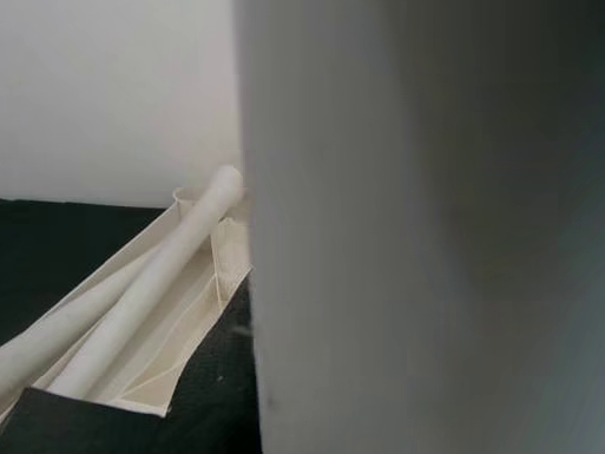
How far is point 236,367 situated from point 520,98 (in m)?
0.052

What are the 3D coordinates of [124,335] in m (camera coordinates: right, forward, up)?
(-0.152, 0.430, -0.093)

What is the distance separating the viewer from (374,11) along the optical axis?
0.285 ft

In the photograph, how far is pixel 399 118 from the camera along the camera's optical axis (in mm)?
77

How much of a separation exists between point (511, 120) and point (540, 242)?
1.7cm

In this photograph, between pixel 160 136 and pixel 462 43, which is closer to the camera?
pixel 462 43

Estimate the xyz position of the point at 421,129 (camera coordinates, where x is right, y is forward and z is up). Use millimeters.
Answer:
(18, 73, 15)

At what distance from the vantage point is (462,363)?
2.60 inches

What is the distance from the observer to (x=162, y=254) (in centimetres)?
51.4

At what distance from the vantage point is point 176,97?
586mm

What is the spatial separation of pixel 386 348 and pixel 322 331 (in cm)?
1.0

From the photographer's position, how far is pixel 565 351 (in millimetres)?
63

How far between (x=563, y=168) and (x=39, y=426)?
0.227 ft

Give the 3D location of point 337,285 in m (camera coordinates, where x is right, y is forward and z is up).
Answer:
(0.006, 0.081, -0.010)

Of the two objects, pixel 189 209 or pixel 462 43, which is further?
pixel 189 209

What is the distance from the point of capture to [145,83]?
57.8 centimetres

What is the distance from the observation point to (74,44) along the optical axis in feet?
1.815

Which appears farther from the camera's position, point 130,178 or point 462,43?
point 130,178

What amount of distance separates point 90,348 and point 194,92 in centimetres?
31.4

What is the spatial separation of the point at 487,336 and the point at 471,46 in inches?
1.61

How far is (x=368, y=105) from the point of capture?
0.262 feet
